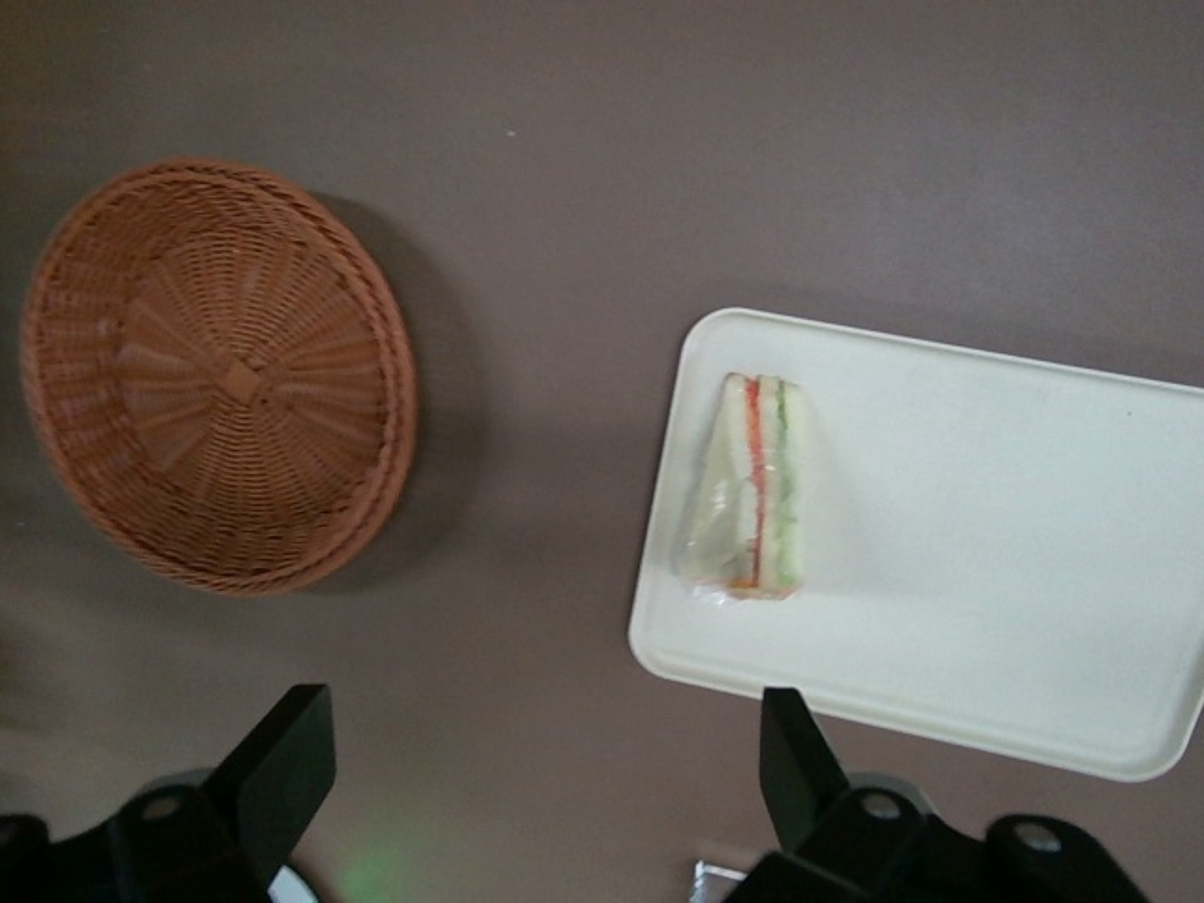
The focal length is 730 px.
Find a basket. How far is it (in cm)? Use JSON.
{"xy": [217, 375], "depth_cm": 52.9}
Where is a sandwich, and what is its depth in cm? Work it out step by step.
Location: (753, 491)
Endpoints: (738, 596), (742, 374)
Span in the image = √((742 - 738)² + (596 - 374)²) = 222 px
True span ≈ 15.4 cm
Distance = focal length · true span / span in the image = 730 · 15.4 / 222 = 50.6 cm
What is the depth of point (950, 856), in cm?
9.9
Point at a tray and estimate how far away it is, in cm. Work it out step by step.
Location: (1014, 546)
Endpoints: (903, 730), (975, 351)
Span in the image = √((975 - 903)² + (730 - 351)²) = 386 px
True span ≈ 26.5 cm
Distance = focal length · true span / span in the image = 730 · 26.5 / 386 = 50.1 cm
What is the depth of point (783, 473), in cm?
48.7
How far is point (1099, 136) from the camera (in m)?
0.423
